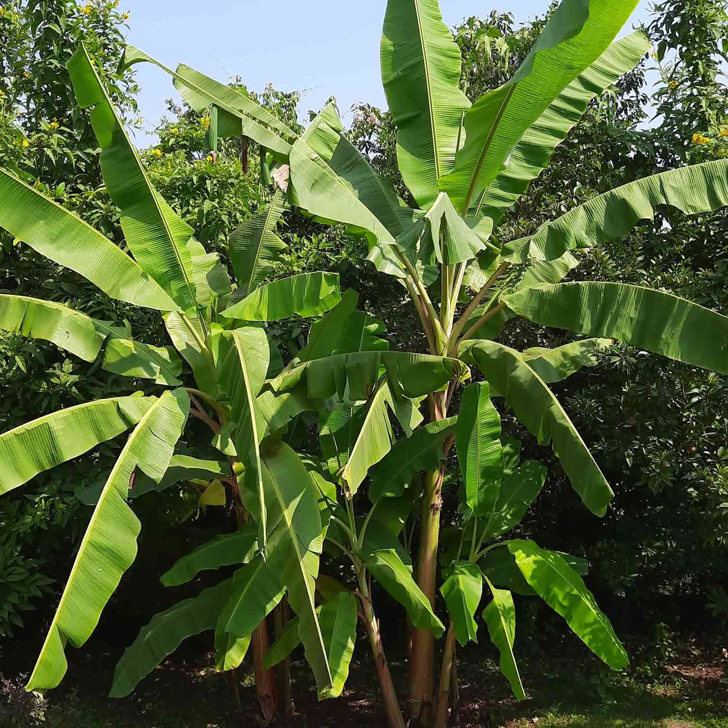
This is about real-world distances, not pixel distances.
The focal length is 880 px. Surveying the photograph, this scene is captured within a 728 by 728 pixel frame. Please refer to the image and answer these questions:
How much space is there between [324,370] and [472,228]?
47.8 inches

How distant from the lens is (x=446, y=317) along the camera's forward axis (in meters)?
5.68

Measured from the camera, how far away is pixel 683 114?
7.45 metres

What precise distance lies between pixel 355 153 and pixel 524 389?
2.23m

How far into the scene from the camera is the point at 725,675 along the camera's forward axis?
6802 mm

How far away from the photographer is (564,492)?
26.2 feet

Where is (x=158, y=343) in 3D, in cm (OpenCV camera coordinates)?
(-170, -17, 717)

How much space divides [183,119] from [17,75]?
151 cm

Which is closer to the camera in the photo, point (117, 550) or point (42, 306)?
point (117, 550)

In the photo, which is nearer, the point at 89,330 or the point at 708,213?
the point at 89,330

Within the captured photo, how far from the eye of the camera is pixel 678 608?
8.44 m

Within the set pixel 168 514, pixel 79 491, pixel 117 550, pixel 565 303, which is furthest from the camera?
pixel 168 514

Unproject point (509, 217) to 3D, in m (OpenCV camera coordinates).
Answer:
(1.26, -1.27, 7.65)

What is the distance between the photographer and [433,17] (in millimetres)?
5710

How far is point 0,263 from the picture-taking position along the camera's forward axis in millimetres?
6884

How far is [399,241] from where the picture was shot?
4787 millimetres

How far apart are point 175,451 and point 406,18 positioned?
3.44 metres

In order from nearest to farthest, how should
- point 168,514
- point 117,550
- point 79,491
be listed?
point 117,550 < point 79,491 < point 168,514

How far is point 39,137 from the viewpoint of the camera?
695 cm

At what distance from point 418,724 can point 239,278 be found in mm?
3439

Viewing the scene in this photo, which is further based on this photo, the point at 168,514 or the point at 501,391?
the point at 168,514

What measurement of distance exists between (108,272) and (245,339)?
36.2 inches

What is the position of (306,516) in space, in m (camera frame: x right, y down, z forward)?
(-0.32, 0.84, 4.81)
